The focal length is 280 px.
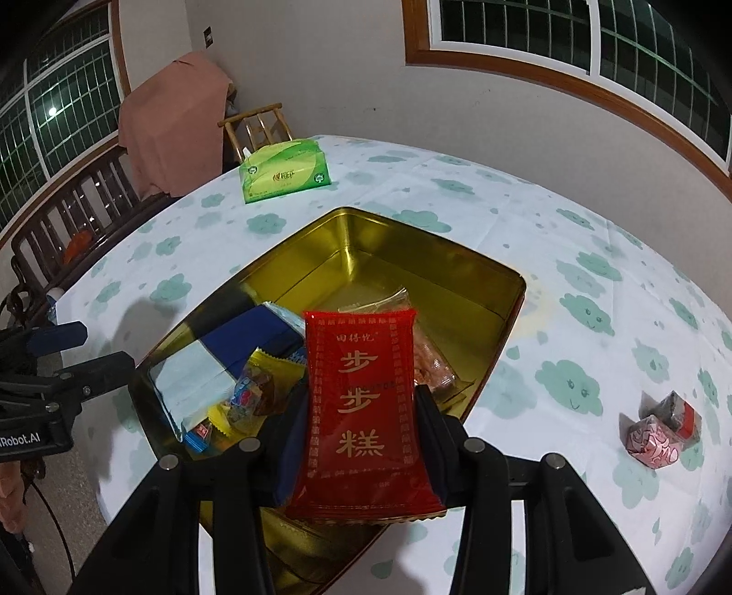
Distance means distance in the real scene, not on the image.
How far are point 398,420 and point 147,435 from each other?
0.14m

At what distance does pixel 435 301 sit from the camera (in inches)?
8.91

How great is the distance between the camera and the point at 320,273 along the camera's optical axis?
0.840 ft

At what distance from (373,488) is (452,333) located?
14.5 centimetres

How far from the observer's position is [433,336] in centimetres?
20.7

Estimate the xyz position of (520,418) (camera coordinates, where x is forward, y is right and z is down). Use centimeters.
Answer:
(15.8, 10.7, 6.8)

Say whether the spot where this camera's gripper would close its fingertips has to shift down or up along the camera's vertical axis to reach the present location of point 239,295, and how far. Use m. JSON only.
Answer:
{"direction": "up", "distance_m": 0.053}

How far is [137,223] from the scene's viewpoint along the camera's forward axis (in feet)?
4.77

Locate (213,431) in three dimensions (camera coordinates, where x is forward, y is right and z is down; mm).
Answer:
(156, -97, 75)

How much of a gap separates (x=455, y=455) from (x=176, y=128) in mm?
2200

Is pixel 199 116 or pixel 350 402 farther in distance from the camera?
pixel 199 116

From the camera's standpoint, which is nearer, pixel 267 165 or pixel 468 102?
pixel 267 165

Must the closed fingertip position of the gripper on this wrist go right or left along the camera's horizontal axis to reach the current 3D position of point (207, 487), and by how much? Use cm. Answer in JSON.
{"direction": "left", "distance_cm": 4.5}

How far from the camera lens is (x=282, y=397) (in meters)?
0.15

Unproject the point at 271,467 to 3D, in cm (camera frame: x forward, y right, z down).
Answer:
(6.8, -2.5, 4.2)

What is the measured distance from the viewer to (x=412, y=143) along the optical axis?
43.16 inches

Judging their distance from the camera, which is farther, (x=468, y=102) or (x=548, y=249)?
(x=468, y=102)

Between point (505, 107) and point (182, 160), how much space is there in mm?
1969

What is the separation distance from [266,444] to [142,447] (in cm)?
18.0

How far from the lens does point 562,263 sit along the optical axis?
9.96 inches

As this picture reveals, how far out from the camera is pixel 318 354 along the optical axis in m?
0.13

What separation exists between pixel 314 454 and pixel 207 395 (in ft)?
0.30

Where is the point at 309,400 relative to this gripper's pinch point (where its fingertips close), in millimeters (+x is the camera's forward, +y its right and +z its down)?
(-22, -22, -3)

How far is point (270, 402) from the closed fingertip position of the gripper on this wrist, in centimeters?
5.4

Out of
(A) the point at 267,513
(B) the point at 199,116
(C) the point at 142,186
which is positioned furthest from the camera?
(C) the point at 142,186

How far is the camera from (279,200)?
37.6 centimetres

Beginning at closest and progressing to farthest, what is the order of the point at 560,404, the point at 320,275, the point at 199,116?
the point at 560,404, the point at 320,275, the point at 199,116
